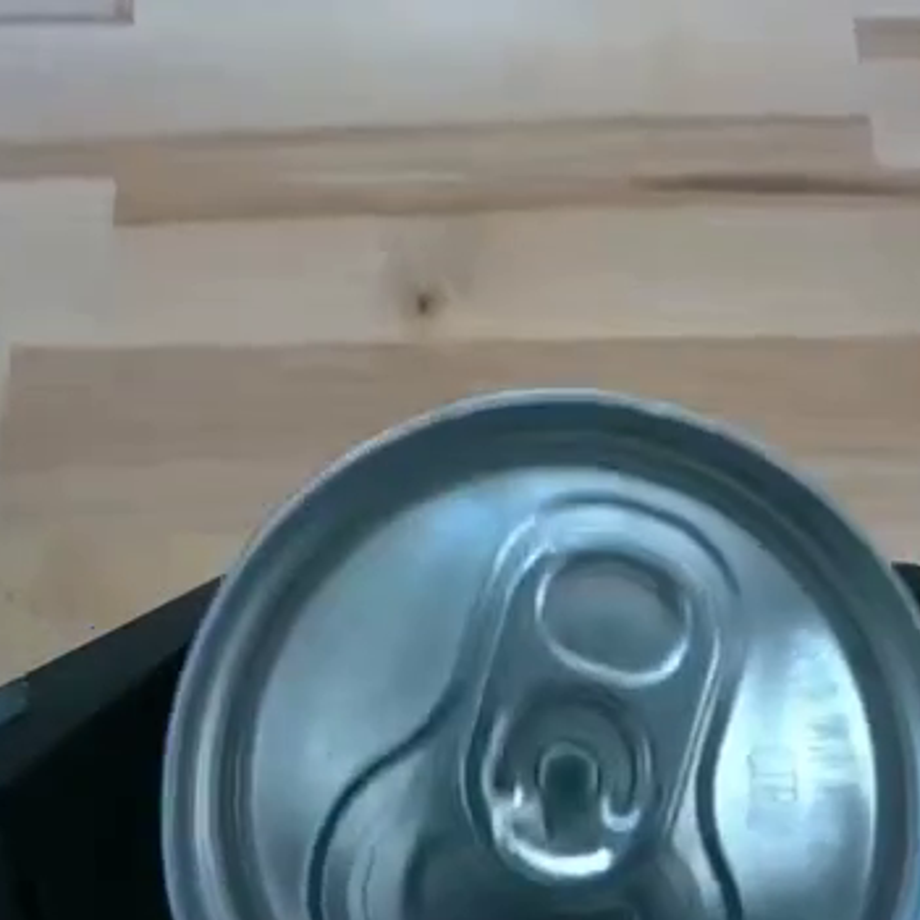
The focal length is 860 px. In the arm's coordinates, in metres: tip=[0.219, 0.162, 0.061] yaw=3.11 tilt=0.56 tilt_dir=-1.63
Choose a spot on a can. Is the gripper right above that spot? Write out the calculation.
Can: at (562, 716)
Where the gripper would land: (592, 615)
Error right in the image: about -0.007 m
Error up in the image: about -0.009 m
Image right, in the arm's axes = (cos(yaw), sin(yaw)) = (cos(3.11), sin(3.11)) = (-1.000, 0.032)
Image up, in the arm's axes = (-sin(yaw), cos(yaw)) = (-0.032, -1.000)
Move = error right * image right + error up * image up = -0.007 * (-1.000, 0.032) + (-0.009) * (-0.032, -1.000) = (0.007, 0.009) m
New position = tip + move = (0.219, 0.162) + (0.007, 0.009) = (0.226, 0.171) m
Distance to move = sqrt(0.007^2 + 0.009^2) = 0.011 m
Lined up (within 0.02 m)? 0.011 < 0.02, so yes
